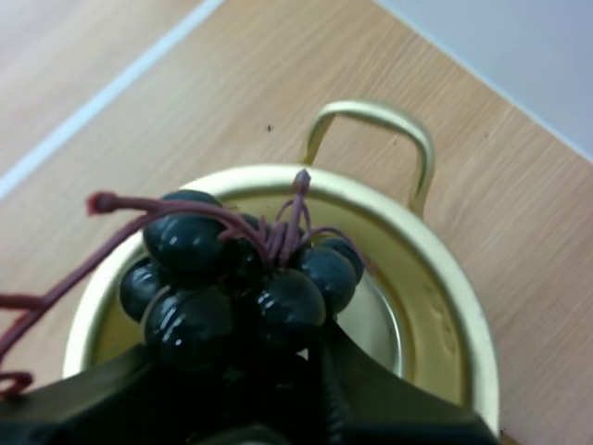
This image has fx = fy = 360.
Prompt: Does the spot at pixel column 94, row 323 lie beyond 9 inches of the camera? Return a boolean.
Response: false

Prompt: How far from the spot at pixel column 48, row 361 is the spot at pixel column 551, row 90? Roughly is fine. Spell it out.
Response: fourteen inches

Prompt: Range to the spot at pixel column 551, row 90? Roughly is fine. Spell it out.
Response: nine inches

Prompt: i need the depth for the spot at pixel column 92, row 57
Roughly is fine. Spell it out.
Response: ten inches

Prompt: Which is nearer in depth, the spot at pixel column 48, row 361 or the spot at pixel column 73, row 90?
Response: the spot at pixel column 48, row 361

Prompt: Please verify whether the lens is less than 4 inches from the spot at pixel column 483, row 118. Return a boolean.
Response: false

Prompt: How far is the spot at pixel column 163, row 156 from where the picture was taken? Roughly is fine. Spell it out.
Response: nine inches

